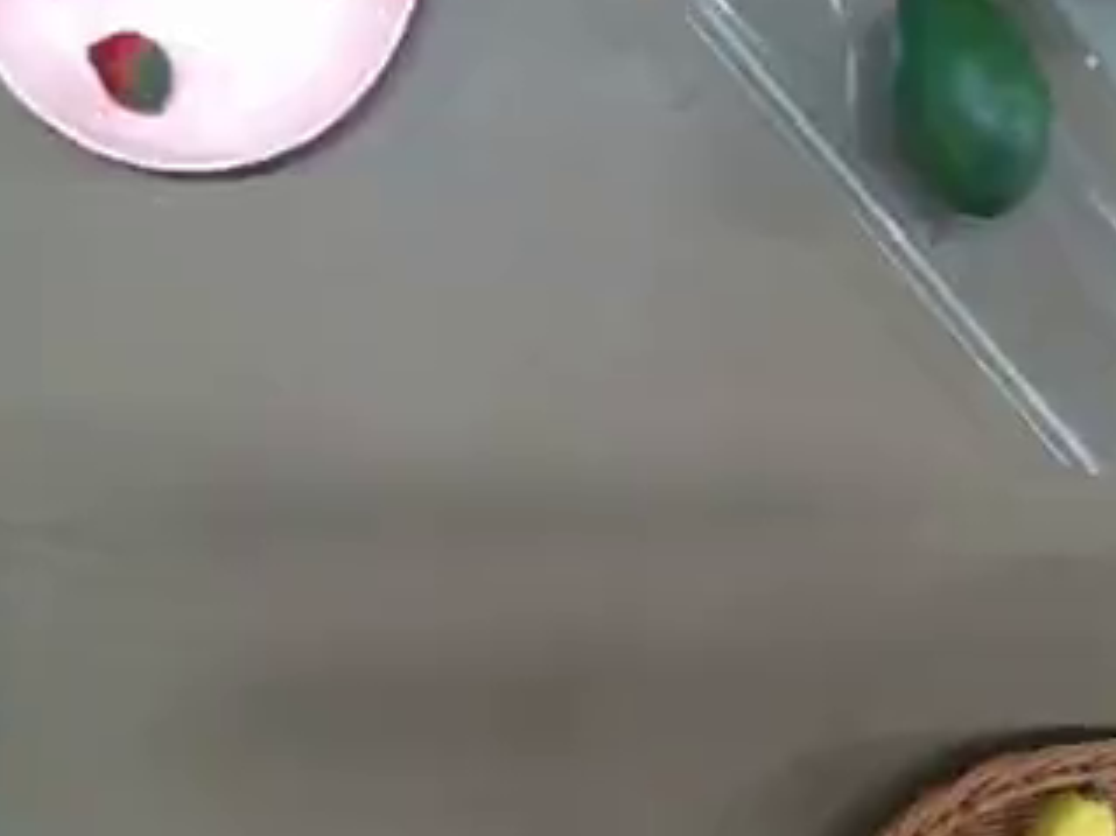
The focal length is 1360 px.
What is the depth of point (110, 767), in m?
0.660
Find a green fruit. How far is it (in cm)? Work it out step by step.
Location: (970, 92)
Opposite edges: (893, 94), (1047, 94)
Size in pixels = 1047 - 893 = 154 px
Physical size: about 5.8 cm
Depth = focal length * physical size / size in pixels = 1360 * 5.8 / 154 = 51.2 cm
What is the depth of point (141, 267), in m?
0.605
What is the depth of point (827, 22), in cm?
59.1
